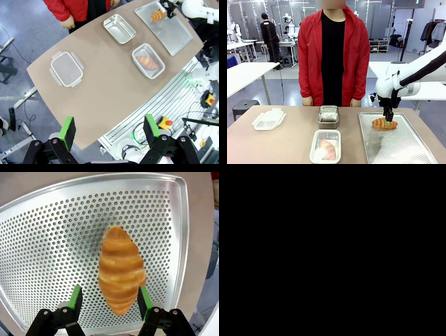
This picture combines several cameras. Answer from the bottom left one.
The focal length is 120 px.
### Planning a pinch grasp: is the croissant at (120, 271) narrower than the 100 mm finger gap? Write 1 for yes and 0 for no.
1

